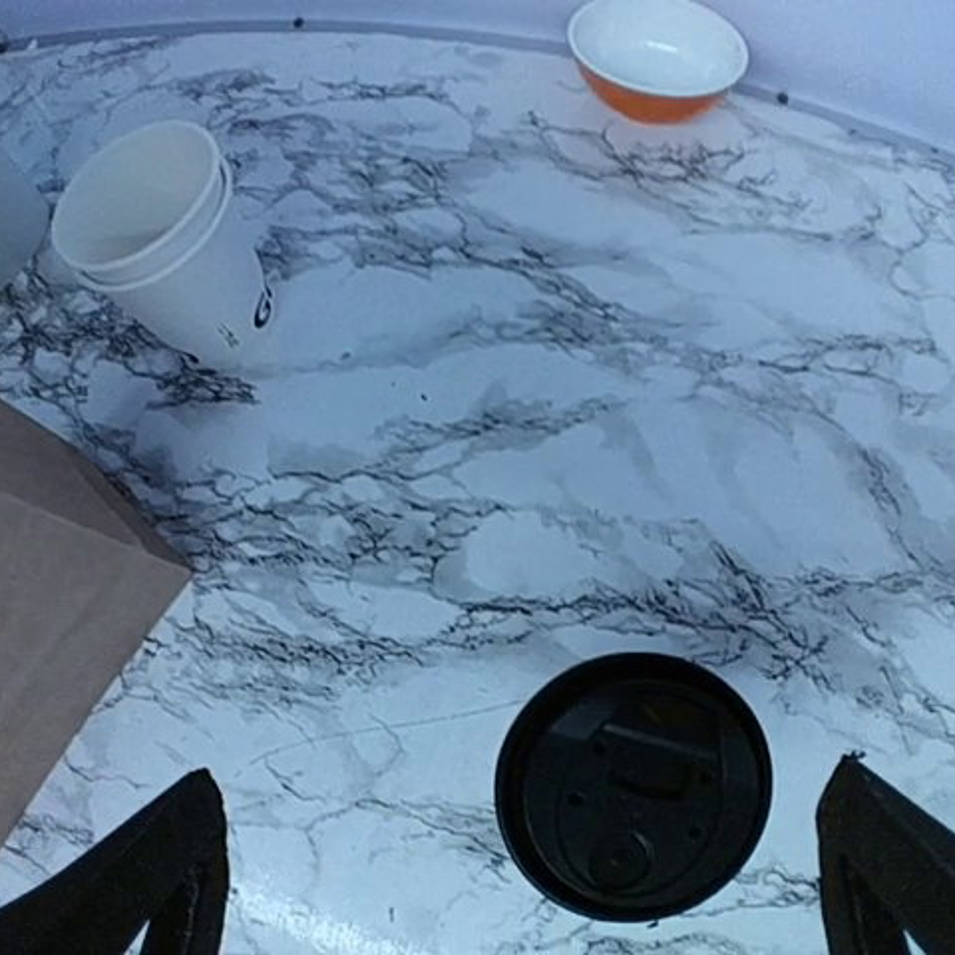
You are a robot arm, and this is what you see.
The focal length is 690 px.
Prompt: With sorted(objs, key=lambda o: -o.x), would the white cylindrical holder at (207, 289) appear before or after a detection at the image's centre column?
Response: after

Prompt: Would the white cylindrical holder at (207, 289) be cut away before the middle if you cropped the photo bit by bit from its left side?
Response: yes

